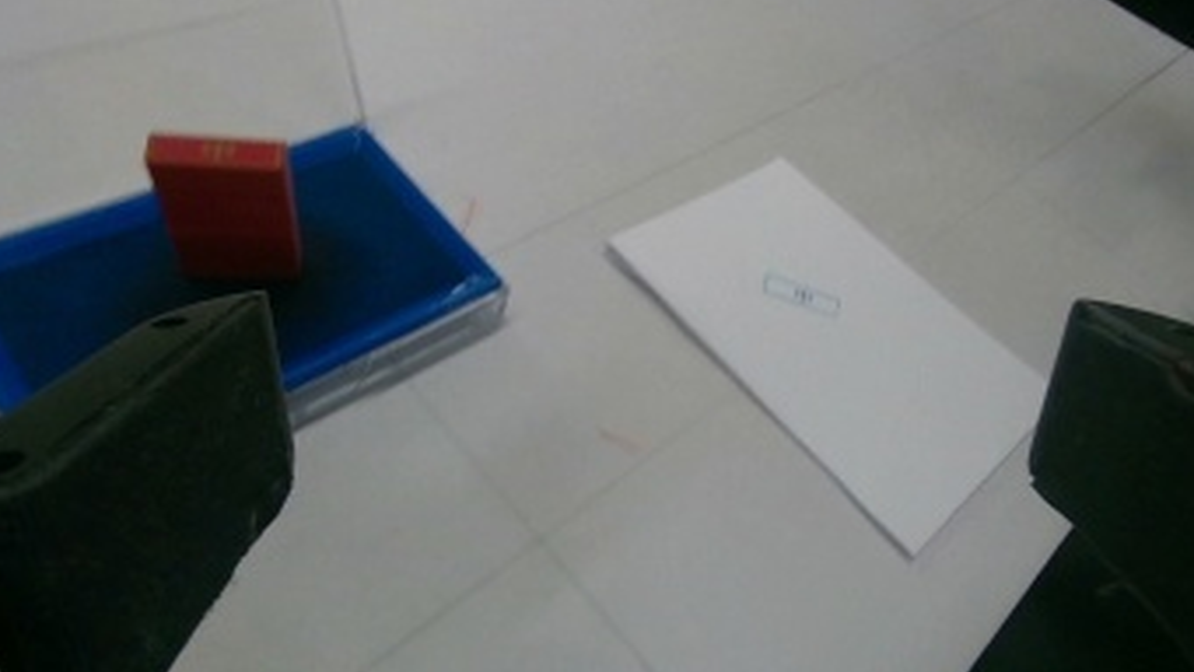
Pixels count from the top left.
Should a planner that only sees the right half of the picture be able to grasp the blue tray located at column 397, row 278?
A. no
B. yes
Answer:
A. no
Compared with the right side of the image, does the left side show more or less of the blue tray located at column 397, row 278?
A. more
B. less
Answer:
A. more
